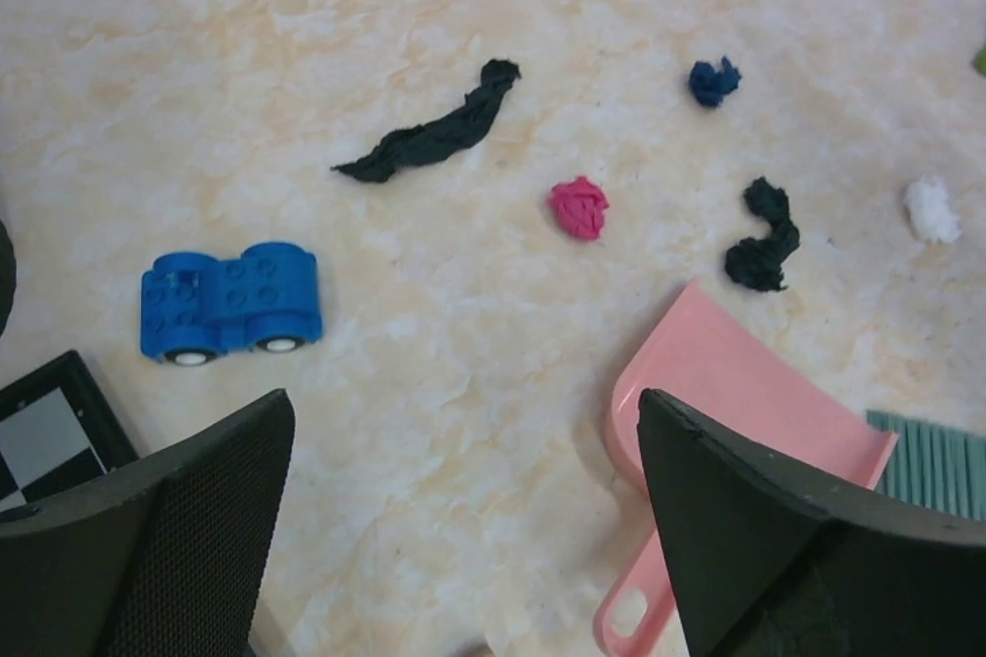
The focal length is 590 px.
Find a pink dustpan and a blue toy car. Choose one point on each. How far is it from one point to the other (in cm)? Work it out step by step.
Pink dustpan: pixel (700, 359), depth ≈ 35.1 cm
Blue toy car: pixel (223, 307), depth ≈ 30.6 cm
Offset in the image plane ≈ 26.6 cm
Depth offset = 35.1 − 30.6 = 4.5 cm
Distance = √(offset in the image plane² + depth offset²) = √(26.6² + 4.5²) = 27.0 cm
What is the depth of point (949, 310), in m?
0.375
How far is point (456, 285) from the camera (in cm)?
35.6
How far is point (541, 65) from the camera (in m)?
0.421
